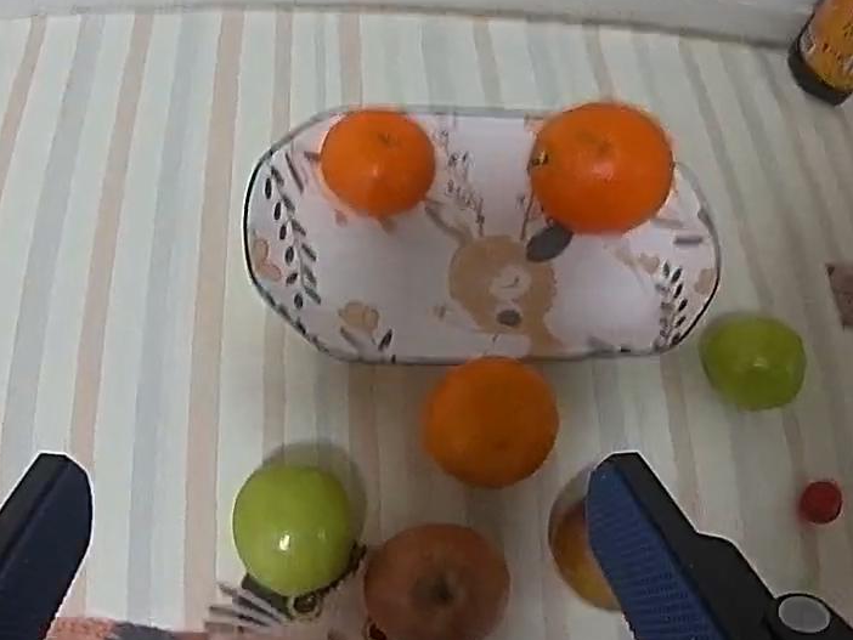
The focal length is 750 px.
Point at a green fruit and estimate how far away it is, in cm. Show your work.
Pixel: (292, 514)
Edge pixels: (235, 540), (349, 517)
Apparent size = √((349 - 235)² + (540 - 517)²) = 116 px
Physical size ≈ 5.2 cm
Distance = focal length × physical size / apparent size = 750 × 5.2 / 116 = 33.6 cm
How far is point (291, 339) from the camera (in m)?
0.400
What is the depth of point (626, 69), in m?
0.508
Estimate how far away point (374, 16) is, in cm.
51.5
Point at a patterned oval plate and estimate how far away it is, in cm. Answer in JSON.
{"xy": [461, 278], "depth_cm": 41.4}
